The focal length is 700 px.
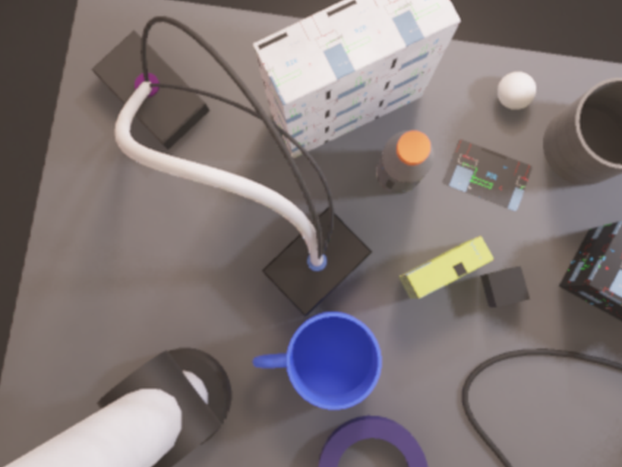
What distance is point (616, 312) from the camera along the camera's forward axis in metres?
0.73

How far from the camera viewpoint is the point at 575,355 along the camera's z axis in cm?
75.5

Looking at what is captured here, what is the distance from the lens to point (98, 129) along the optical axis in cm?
79.1

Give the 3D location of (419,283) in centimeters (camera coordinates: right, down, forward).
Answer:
(10.7, 4.9, 70.0)

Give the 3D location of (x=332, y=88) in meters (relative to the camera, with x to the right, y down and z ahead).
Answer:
(0.018, -0.122, 0.588)

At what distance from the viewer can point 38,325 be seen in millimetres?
771

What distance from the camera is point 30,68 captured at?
1532 millimetres

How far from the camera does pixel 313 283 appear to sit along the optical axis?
0.73 meters

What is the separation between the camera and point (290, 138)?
59.1cm

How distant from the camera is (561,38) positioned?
152.3 cm

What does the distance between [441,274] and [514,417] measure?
0.19m

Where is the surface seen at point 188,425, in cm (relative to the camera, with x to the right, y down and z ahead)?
(-10.6, 16.6, 60.9)

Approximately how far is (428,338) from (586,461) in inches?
8.11

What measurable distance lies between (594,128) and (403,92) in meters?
0.23

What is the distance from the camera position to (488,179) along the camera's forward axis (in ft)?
2.56
